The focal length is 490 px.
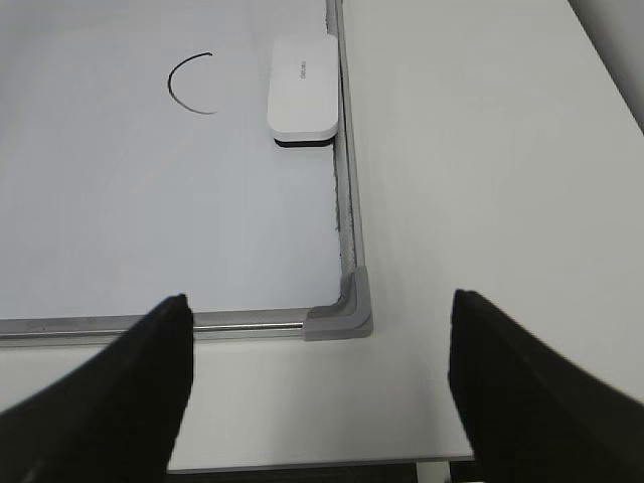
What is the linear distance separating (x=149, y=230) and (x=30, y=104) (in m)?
0.208

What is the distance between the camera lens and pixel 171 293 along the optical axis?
35.2 centimetres

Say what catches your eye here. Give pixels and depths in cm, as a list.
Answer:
- board [152,222]: 38.9 cm
- eraser [303,88]: 45.2 cm

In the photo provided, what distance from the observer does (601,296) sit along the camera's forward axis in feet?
1.119

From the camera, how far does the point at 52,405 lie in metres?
0.075

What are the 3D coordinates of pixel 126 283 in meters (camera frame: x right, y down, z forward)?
(-0.143, 0.043, 0.358)

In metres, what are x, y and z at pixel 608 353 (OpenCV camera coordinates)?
(0.182, 0.084, 0.319)

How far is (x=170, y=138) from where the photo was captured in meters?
0.442

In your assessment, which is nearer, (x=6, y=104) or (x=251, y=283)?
(x=251, y=283)

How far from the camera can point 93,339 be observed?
333 millimetres

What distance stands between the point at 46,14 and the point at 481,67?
0.481 metres

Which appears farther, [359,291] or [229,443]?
[359,291]

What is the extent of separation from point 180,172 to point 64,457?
14.68 inches

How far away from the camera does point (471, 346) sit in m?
0.104

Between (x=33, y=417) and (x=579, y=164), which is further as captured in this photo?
(x=579, y=164)

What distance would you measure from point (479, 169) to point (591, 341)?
0.512ft

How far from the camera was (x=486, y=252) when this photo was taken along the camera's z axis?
36.5cm

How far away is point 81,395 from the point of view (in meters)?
0.077
